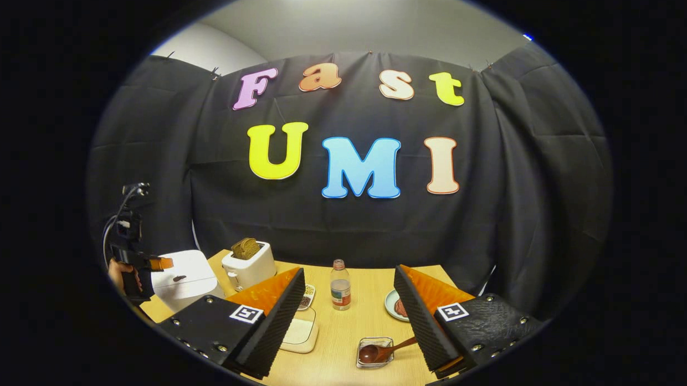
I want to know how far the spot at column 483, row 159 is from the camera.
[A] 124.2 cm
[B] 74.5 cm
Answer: [B] 74.5 cm
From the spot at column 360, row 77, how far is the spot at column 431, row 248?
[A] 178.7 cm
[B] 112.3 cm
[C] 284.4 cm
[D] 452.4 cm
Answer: [B] 112.3 cm
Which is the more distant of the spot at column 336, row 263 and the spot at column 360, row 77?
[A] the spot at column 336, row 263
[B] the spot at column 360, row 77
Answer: [B] the spot at column 360, row 77
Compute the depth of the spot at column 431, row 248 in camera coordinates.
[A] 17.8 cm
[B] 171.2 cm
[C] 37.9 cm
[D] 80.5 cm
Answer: [D] 80.5 cm
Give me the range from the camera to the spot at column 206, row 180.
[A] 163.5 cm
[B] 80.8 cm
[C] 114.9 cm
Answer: [B] 80.8 cm
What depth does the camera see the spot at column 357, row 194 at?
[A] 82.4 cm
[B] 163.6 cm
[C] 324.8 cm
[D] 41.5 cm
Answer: [A] 82.4 cm
